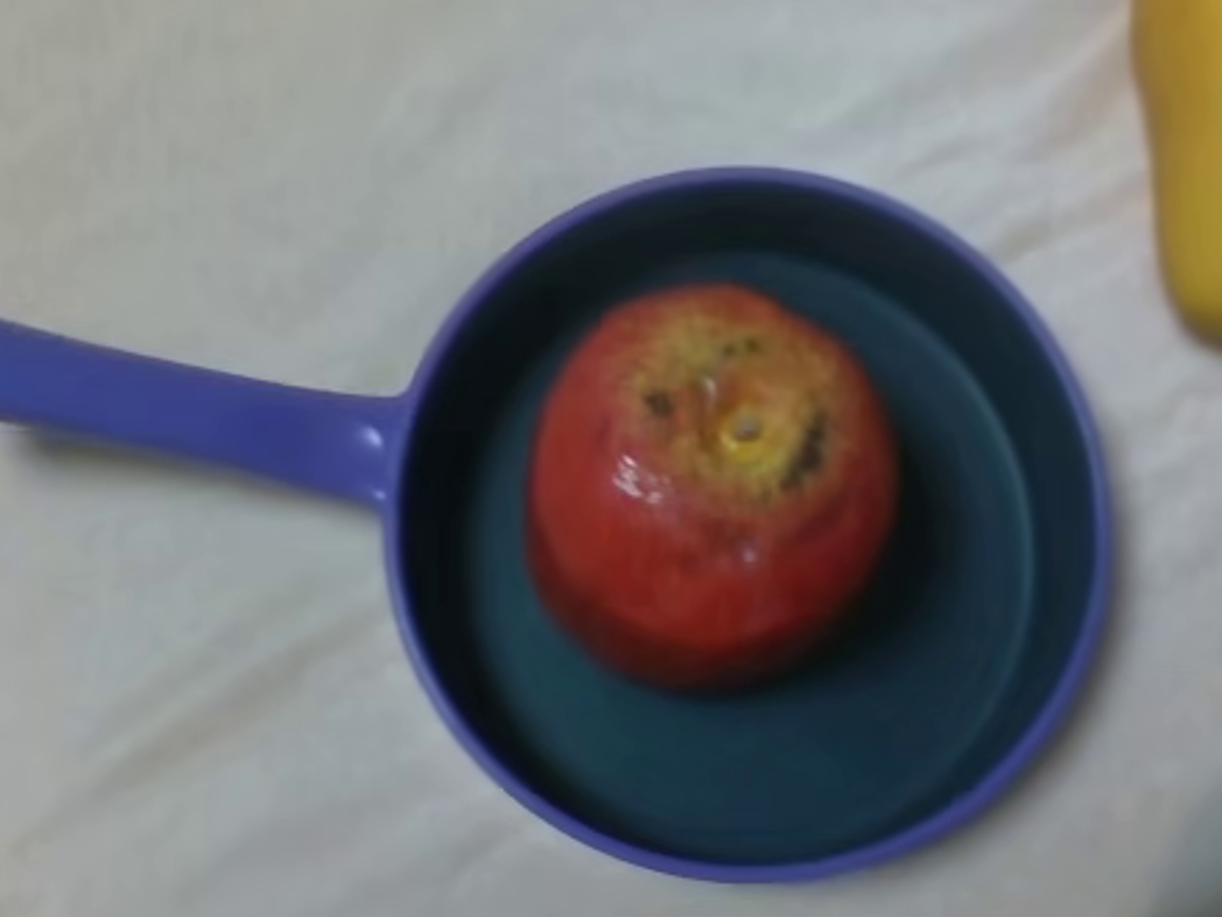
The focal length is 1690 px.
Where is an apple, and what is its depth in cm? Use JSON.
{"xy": [711, 487], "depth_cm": 29.5}
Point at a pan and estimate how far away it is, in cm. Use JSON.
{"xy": [980, 705], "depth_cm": 35.2}
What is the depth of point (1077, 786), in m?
0.357
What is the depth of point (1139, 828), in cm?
35.7
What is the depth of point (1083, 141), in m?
0.375
